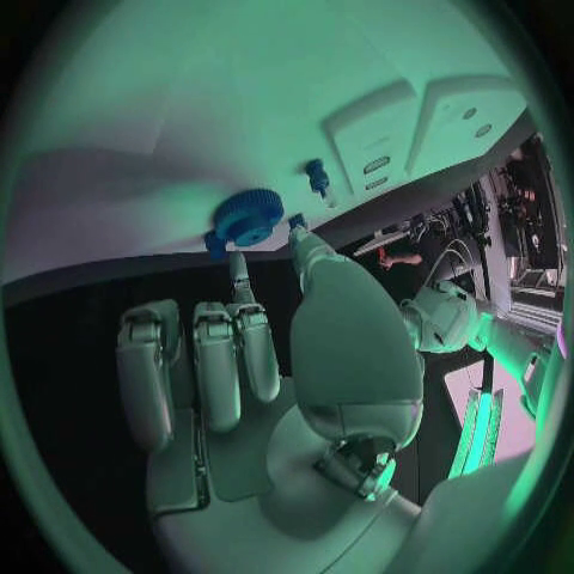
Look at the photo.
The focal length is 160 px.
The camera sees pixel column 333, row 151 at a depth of 0.090 m.
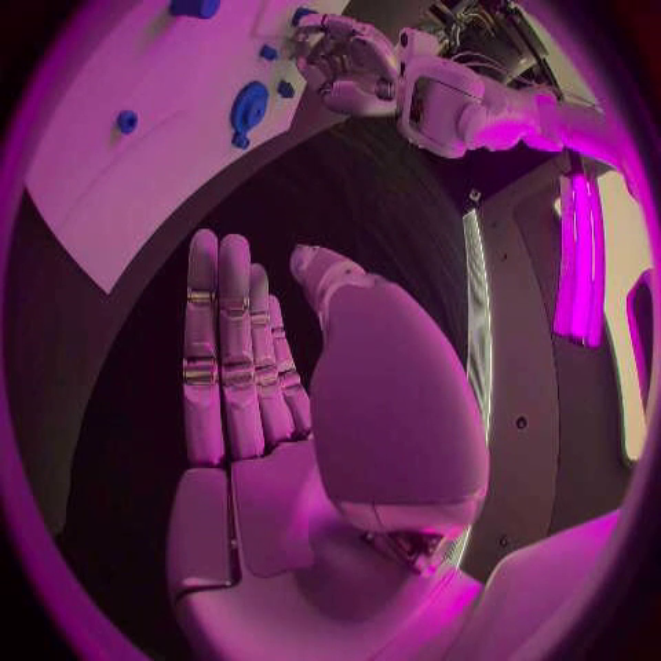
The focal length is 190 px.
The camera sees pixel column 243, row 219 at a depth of 0.331 m.
